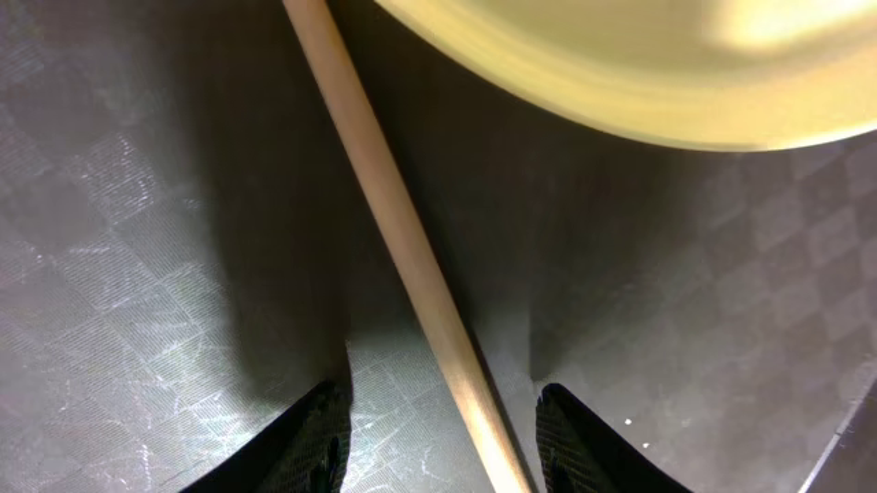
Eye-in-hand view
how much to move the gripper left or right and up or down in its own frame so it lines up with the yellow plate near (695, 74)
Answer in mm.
Move 48 millimeters right and 65 millimeters up.

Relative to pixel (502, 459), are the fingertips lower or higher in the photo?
In the photo, the fingertips appear higher than pixel (502, 459).

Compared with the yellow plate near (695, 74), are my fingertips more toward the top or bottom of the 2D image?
The fingertips are closer to the bottom edge than the yellow plate near (695, 74).

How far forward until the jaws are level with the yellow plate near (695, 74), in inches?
That'd be 0.7 inches.

